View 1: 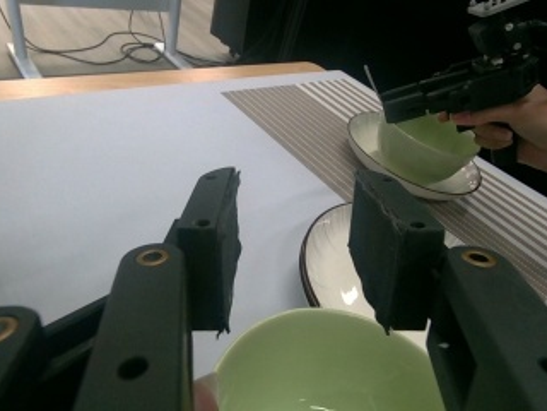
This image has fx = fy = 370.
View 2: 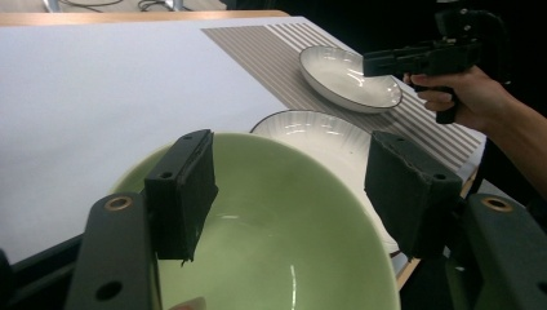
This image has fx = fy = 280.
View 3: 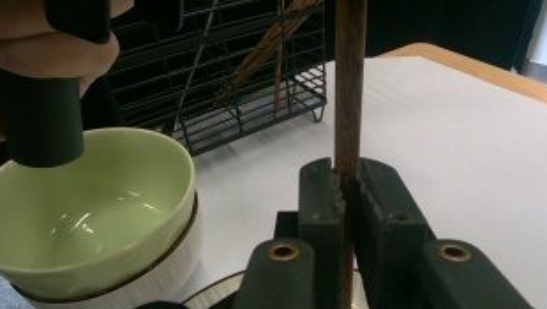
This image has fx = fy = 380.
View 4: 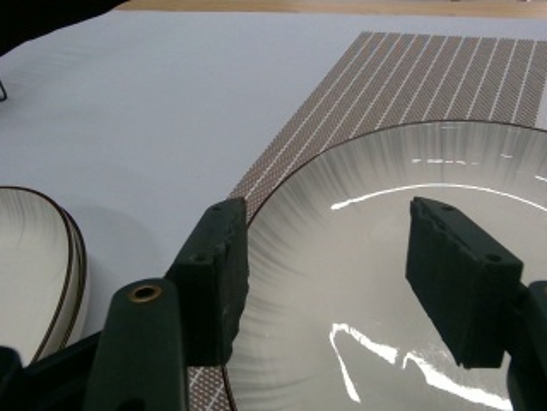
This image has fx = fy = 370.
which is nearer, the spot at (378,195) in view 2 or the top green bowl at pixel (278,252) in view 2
The spot at (378,195) in view 2.

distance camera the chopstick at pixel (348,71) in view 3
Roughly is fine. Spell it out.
Eighty-two millimetres.

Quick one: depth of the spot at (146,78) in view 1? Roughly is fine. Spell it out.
Five hundred thirty-nine millimetres.

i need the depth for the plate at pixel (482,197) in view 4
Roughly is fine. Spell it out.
One hundred seventy-five millimetres.

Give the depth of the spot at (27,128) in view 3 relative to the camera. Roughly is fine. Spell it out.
One hundred thirty-eight millimetres.

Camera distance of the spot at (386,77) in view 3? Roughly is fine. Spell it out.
Five hundred three millimetres.

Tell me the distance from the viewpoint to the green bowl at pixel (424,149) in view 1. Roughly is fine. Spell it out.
Four hundred two millimetres.

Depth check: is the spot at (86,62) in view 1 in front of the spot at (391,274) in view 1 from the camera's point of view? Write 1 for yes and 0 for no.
0

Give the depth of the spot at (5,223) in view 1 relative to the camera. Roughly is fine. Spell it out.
Two hundred seventy-five millimetres.

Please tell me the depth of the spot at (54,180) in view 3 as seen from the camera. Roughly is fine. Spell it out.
Two hundred seventy-five millimetres.

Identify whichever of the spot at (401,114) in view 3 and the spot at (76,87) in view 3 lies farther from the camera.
The spot at (401,114) in view 3.

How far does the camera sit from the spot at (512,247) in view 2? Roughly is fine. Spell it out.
Fifty-six millimetres.

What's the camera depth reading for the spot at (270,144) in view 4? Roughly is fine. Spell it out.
Two hundred fifty-five millimetres.

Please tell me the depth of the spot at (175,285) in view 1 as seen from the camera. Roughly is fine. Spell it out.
Sixty-five millimetres.

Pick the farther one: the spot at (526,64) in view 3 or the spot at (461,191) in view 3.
The spot at (526,64) in view 3.

